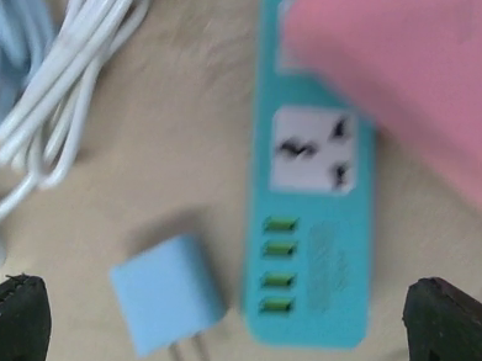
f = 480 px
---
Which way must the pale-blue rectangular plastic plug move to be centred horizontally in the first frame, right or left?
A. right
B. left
A
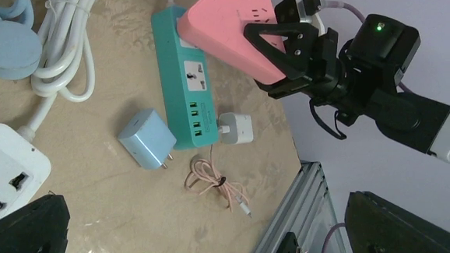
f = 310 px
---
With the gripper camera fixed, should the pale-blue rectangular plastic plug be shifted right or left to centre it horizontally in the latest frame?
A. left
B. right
B
